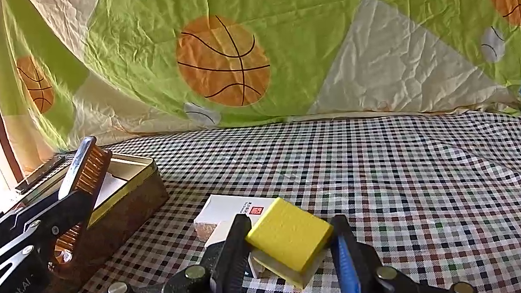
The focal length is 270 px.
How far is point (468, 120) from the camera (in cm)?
37.0
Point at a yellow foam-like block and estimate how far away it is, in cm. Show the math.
Pixel: (286, 232)
Edge pixels: (261, 215), (319, 252)
Size in the image = √((319 − 261)² + (252 − 215)²) = 69 px
Physical size ≈ 2.7 cm
Distance from the camera = focal length × physical size / size in the image = 270 × 2.7 / 69 = 10.6 cm
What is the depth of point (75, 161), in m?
0.137
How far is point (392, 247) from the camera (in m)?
0.198
